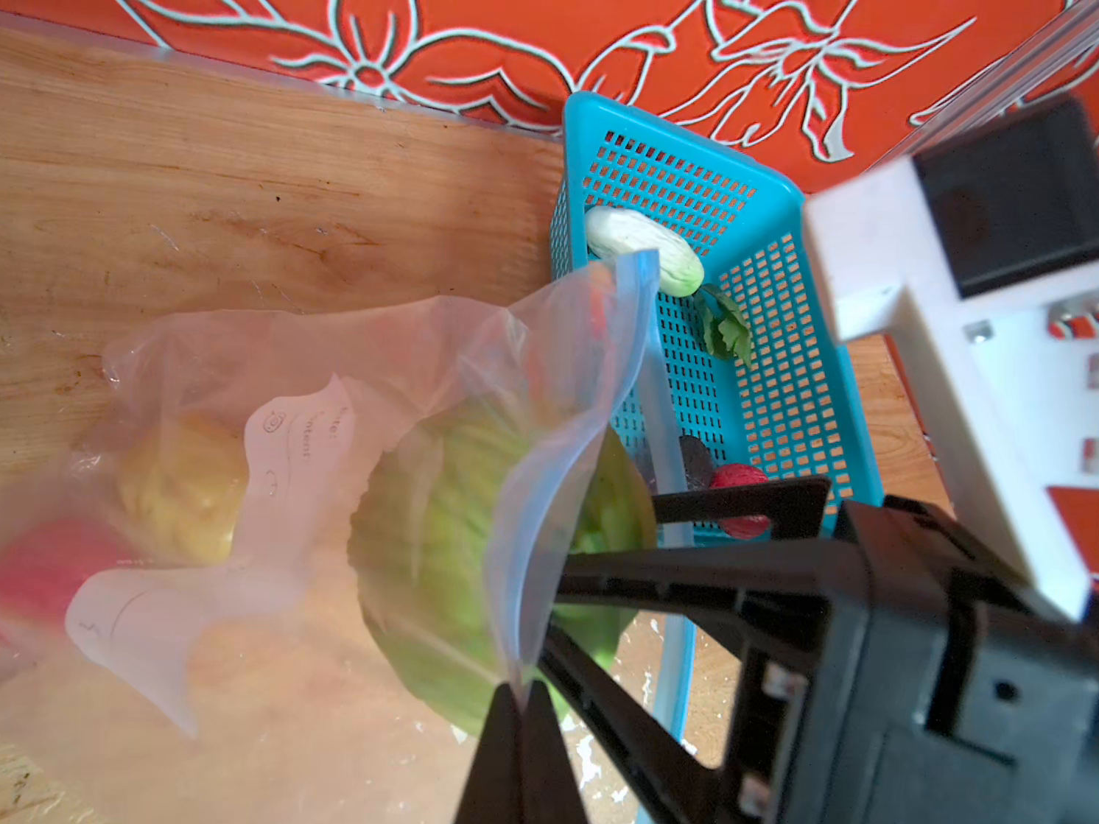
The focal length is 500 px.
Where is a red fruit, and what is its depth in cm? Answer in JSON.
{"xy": [41, 568], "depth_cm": 26.3}
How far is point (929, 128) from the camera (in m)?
0.647
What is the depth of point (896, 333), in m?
0.110
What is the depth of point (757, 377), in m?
0.482
